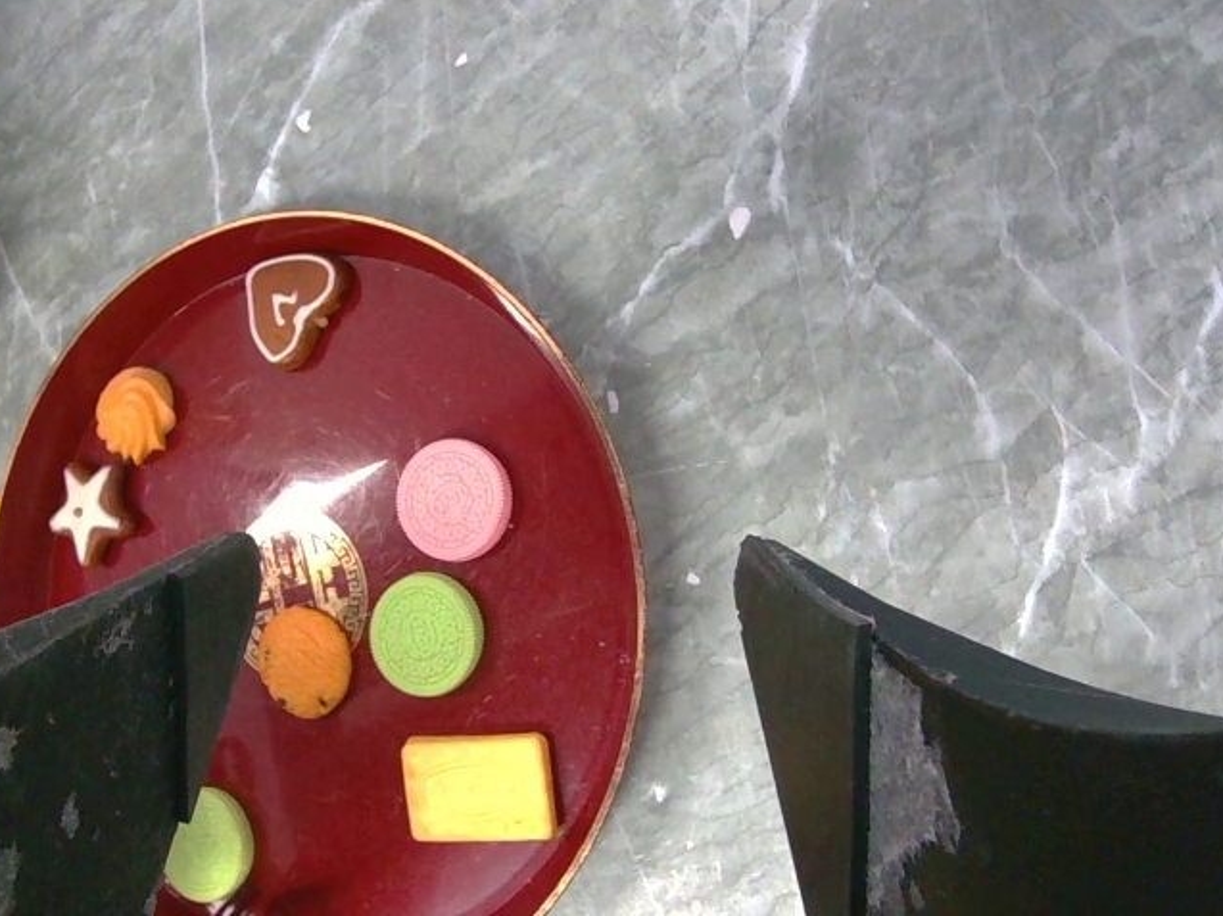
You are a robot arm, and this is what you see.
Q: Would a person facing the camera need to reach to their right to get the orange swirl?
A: yes
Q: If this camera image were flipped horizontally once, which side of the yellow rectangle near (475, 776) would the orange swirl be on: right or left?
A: right
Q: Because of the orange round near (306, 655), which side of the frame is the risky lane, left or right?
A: left
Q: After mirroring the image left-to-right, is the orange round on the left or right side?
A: right
